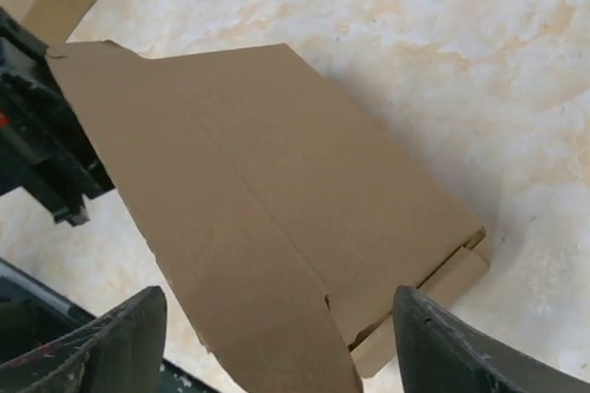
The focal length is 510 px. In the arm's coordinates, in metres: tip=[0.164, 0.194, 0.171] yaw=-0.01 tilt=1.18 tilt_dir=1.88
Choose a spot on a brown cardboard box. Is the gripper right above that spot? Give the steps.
Brown cardboard box: pixel (294, 217)
Where the gripper would land: (371, 302)
Gap right in the image ≈ -0.028 m
Gap up in the image ≈ 0.035 m
Image right, in the arm's axes = (cos(yaw), sin(yaw)) = (cos(-0.01), sin(-0.01)) = (1.000, -0.010)
Image up, in the arm's axes = (-sin(yaw), cos(yaw)) = (0.010, 1.000)
Move = gap right × image right + gap up × image up = -0.028 × (1.000, -0.010) + 0.035 × (0.010, 1.000) = (-0.028, 0.035) m
Goal = tip + move = (0.164, 0.194) + (-0.028, 0.035) = (0.136, 0.229) m
Distance to move = √((-0.028)² + 0.035²) = 0.045 m
Lined up (within 0.02 m)? 0.045 ≥ 0.02, so no
